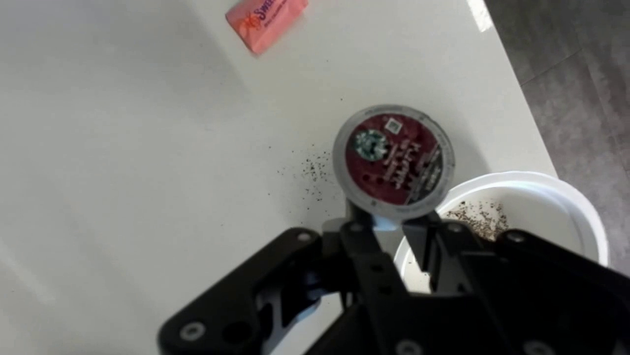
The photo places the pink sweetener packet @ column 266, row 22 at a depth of 9.5 inches.
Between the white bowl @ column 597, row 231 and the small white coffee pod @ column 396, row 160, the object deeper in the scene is the white bowl.
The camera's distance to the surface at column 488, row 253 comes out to 4.2 inches.
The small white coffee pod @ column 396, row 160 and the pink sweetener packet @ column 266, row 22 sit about 6.0 inches from each other.
